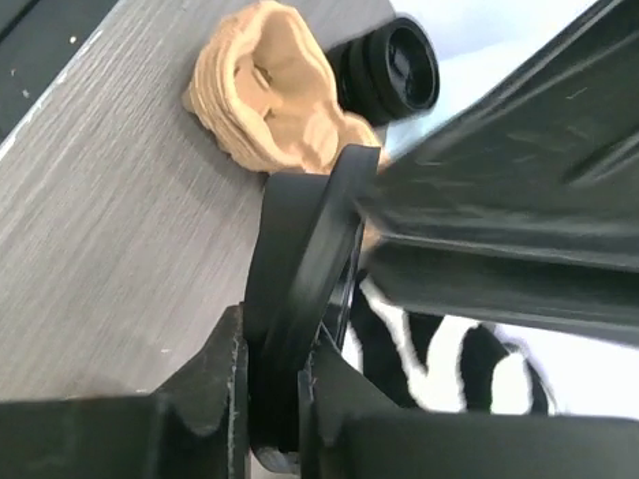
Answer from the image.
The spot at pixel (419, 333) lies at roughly 52 centimetres from the camera.
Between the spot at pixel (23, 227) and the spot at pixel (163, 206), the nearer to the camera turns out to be the spot at pixel (23, 227).
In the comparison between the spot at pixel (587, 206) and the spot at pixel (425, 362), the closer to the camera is the spot at pixel (587, 206).
